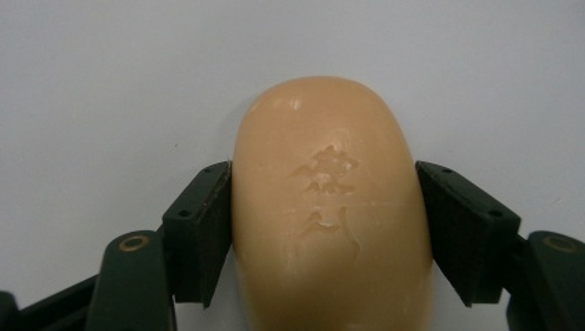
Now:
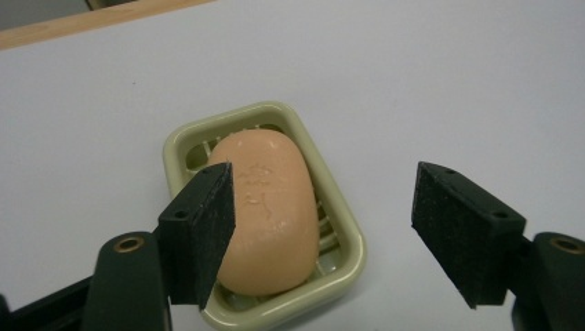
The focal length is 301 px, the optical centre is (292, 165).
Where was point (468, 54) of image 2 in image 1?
out of view
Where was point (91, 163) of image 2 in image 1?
out of view
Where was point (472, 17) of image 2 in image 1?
out of view
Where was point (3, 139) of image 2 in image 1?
out of view
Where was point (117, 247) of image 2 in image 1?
on the gripper
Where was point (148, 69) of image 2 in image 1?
out of view
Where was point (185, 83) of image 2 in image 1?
out of view
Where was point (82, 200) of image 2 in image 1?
out of view
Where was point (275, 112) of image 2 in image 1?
out of view
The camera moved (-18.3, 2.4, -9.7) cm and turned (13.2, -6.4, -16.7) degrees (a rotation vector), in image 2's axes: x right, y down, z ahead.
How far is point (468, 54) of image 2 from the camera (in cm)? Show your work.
In image 1: out of view, so can't triangulate
Depth ≈ 26.8 cm
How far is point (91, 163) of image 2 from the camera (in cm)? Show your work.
In image 1: out of view, so can't triangulate
Depth ≈ 20.5 cm
